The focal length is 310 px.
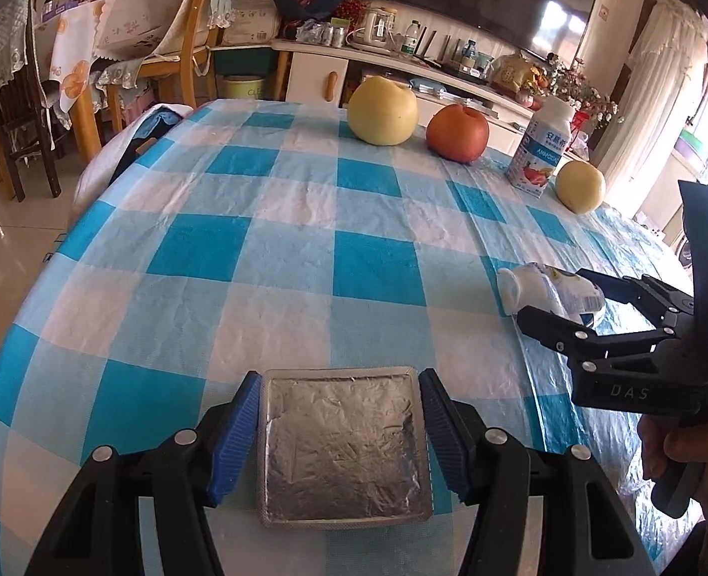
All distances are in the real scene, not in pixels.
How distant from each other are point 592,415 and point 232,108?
1.606 ft

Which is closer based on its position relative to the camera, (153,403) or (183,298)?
(153,403)

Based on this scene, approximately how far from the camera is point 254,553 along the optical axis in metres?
0.078

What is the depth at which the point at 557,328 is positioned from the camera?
0.137 m

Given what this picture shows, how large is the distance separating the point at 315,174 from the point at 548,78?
5.843ft

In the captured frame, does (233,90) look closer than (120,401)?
No

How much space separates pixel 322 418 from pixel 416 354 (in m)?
0.066

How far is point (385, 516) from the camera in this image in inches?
3.27

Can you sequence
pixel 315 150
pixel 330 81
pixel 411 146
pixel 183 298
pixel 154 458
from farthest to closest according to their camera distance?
1. pixel 330 81
2. pixel 411 146
3. pixel 315 150
4. pixel 183 298
5. pixel 154 458

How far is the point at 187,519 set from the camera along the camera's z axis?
0.042 metres

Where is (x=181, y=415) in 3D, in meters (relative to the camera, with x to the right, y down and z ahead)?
(-0.072, 0.053, 0.107)

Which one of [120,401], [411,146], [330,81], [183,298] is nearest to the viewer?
[120,401]

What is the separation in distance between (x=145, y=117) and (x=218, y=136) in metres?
0.092

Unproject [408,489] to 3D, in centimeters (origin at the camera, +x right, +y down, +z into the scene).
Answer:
(2.0, 7.0, 9.0)

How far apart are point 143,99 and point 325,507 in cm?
190.7

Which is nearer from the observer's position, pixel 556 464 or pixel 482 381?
pixel 556 464

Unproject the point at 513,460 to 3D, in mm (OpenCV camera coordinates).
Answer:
(42, 44, 63)

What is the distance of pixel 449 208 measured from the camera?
0.256 m

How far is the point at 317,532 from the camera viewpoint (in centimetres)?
8.9

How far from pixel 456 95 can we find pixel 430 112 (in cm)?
18.1

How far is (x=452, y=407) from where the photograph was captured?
9.1cm

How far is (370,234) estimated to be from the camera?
8.13 inches

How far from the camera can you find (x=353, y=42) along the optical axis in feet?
3.354
